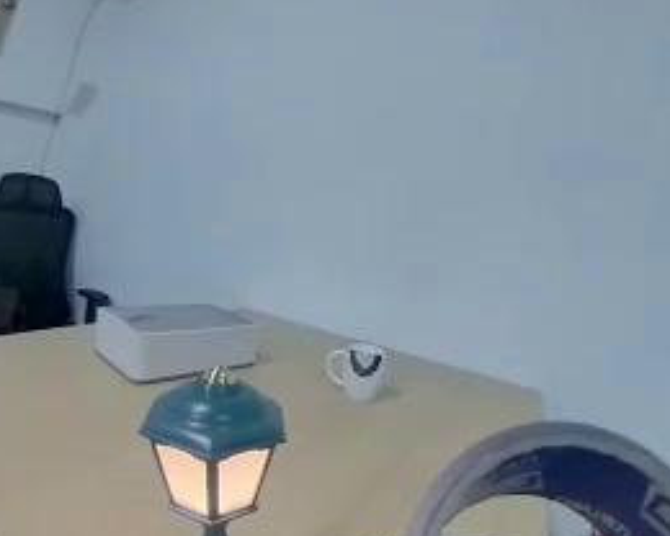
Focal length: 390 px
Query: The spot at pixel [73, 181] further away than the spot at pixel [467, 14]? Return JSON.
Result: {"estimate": true}
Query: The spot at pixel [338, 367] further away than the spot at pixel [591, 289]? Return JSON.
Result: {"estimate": false}
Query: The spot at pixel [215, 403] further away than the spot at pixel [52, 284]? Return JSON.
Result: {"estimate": false}
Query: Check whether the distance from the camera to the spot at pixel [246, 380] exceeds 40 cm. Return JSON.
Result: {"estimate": true}
